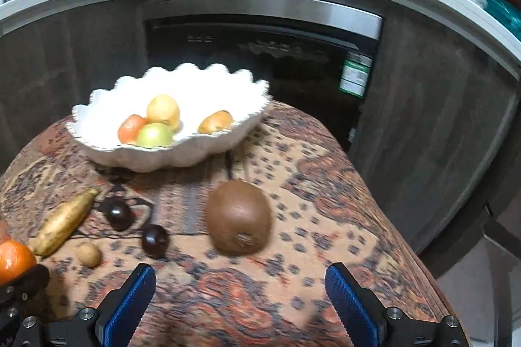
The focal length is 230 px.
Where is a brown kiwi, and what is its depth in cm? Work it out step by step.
Location: (237, 210)
Edge pixels: (238, 180), (238, 254)
Span in the image = 254 - 180 = 74 px
Physical span: about 6.0 cm
Distance = focal length * physical span / span in the image = 230 * 6.0 / 74 = 18.6 cm
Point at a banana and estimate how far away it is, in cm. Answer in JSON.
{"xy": [67, 217], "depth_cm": 18.6}
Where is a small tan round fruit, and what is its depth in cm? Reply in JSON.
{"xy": [87, 252], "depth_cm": 16.6}
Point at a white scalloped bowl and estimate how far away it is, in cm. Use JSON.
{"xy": [200, 92], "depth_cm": 37.2}
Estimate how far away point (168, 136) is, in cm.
25.1
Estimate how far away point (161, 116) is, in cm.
27.8
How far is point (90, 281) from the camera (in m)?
0.163
